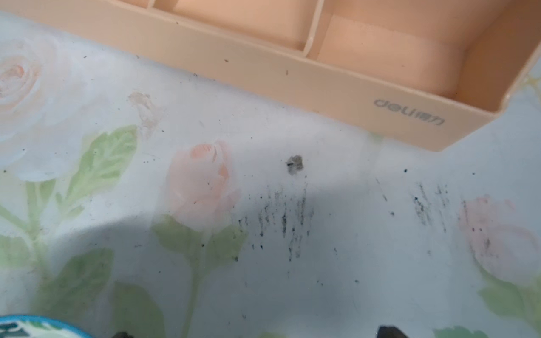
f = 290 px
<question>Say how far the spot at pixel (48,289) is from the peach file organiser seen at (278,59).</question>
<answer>Around 17.1 centimeters.</answer>
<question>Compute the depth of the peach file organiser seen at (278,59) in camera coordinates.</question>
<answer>The camera is 13.9 centimeters from the peach file organiser seen at (278,59).</answer>
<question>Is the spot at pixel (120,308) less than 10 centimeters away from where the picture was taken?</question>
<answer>No.</answer>
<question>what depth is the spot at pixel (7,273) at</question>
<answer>That's 15.1 centimeters.</answer>
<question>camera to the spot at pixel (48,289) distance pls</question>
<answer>Roughly 14.9 centimeters from the viewpoint.</answer>
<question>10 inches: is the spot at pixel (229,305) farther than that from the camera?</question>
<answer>No.</answer>
